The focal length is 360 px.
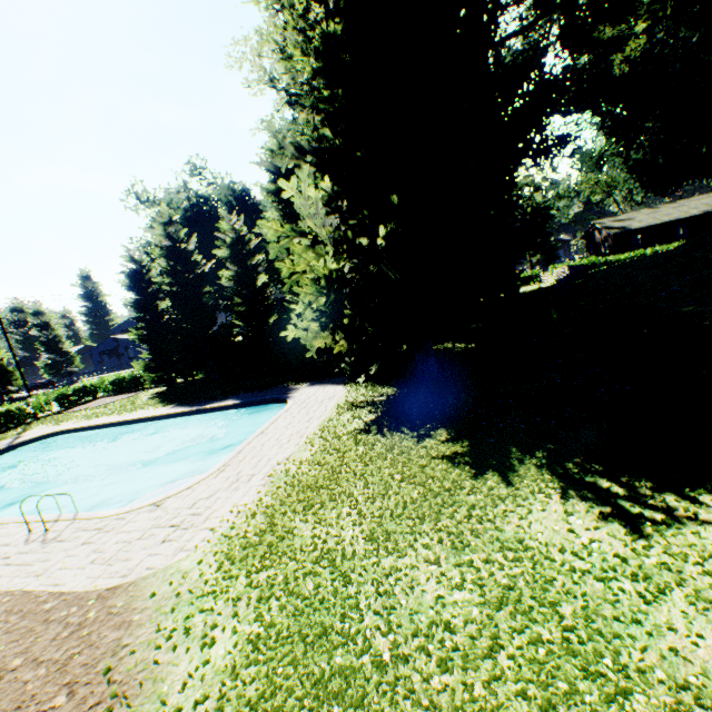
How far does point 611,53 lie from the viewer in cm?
2433

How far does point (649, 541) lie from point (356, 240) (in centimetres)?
1158

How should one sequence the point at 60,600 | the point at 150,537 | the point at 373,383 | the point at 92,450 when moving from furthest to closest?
the point at 92,450
the point at 373,383
the point at 150,537
the point at 60,600

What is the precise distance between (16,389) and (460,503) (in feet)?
220

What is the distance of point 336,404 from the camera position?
51.0 ft

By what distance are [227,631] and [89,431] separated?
2365 cm

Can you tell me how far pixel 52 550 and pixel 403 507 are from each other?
348 inches

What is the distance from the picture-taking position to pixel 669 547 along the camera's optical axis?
5.07 meters

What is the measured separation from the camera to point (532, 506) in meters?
6.57

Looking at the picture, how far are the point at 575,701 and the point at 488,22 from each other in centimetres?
1539

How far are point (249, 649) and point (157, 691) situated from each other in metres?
1.22

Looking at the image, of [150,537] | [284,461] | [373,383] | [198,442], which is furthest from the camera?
[198,442]

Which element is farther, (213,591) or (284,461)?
(284,461)

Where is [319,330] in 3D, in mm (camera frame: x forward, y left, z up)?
(14945, 1518, 1051)

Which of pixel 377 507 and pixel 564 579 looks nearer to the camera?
pixel 564 579

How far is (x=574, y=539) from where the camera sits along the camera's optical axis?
5645 millimetres

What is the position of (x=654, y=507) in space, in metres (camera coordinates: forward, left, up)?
(5.90, -4.95, -2.52)

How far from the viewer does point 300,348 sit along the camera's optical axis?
30.0m

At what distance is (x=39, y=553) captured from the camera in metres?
8.87

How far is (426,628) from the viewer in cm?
476

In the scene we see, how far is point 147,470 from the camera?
65.2 feet

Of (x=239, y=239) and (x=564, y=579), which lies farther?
(x=239, y=239)

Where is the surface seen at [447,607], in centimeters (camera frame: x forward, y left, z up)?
(494, -127, -349)
